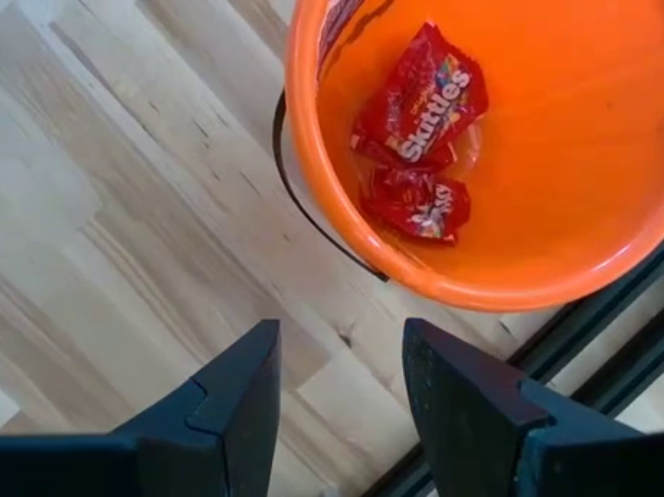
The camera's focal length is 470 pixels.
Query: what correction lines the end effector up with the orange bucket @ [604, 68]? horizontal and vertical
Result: 5.0 in to the right, 2.5 in up
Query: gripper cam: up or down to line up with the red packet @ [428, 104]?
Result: up
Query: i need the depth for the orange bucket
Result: 8.3 in
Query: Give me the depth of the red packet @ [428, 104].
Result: 10.8 in
